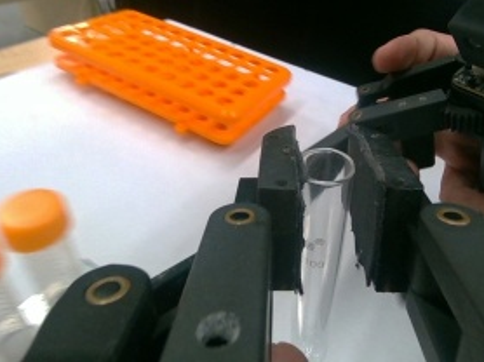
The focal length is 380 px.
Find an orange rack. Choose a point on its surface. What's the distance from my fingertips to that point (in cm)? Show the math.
Where the fingertips would meet: pixel (317, 159), depth ≈ 11.2 cm
Orange rack: pixel (197, 80), depth ≈ 36.9 cm
Forward = object depth − fingertip depth = 36.9 − 11.2 = 25.7 cm
Right of the fingertips ≈ -9.4 cm
Down from the fingertips ≈ -7.3 cm
Distance = √(forward² + right² + down²) = √(25.7² + (-9.4)² + (-7.3)²) = 28.3 cm
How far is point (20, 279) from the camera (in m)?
0.125
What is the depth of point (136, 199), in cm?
30.4
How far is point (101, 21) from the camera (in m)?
0.443
